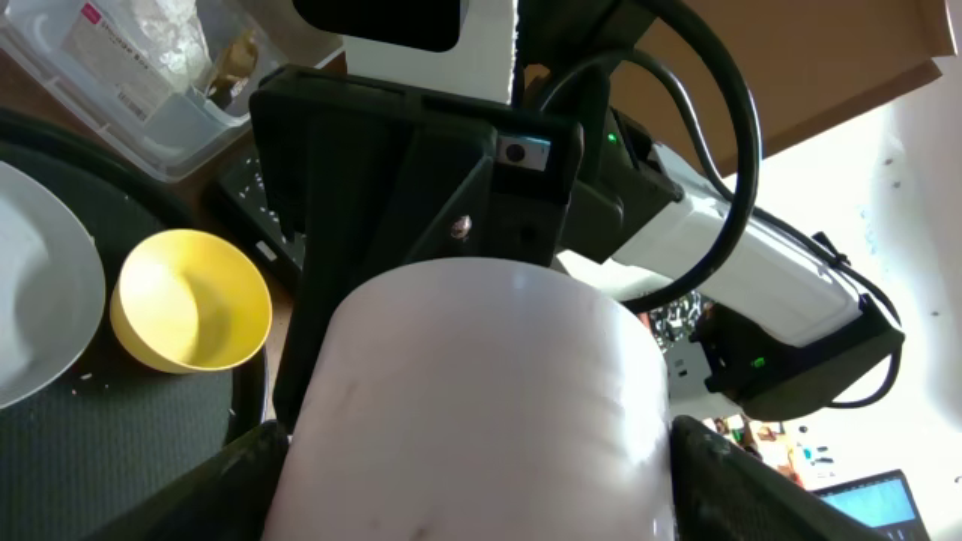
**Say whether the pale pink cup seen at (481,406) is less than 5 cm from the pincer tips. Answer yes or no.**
yes

